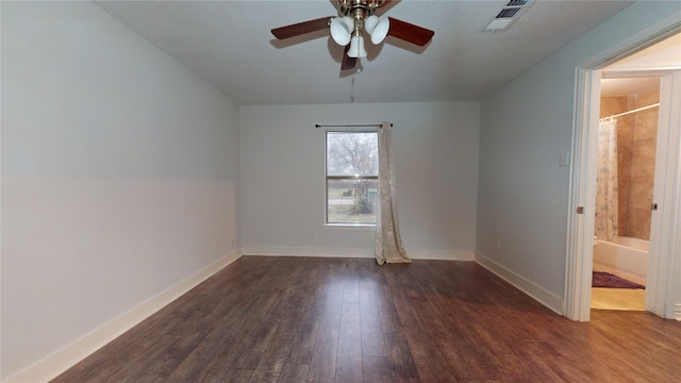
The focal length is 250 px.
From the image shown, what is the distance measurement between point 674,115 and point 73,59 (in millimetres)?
4325

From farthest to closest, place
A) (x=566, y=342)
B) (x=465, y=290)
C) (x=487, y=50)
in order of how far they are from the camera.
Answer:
(x=465, y=290) > (x=487, y=50) > (x=566, y=342)

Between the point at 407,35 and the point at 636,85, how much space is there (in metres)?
3.87

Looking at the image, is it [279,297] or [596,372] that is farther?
[279,297]

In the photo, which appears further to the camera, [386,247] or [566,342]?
[386,247]

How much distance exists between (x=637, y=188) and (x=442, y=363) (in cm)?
408

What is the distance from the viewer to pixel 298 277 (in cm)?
290

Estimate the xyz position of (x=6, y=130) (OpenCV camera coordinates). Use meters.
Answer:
(-1.64, -0.30, 1.21)

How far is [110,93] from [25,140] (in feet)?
2.07

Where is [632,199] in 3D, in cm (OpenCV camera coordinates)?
(409, 11, 344)

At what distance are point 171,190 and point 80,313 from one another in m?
1.09

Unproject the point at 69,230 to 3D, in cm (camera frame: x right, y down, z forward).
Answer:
(-164, 24, 149)

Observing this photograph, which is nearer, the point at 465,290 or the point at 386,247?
the point at 465,290

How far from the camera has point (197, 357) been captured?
5.15ft

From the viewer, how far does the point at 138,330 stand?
6.07 feet

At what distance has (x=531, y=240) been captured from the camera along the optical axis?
2477mm

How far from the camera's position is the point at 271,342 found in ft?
5.66

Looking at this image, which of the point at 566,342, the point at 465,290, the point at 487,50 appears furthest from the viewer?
the point at 465,290

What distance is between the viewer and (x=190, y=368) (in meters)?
1.48

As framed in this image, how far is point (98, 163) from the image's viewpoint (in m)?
1.65

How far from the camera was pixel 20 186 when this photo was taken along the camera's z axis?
1.26 m

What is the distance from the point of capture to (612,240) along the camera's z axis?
11.1 feet

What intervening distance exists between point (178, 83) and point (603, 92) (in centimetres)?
535
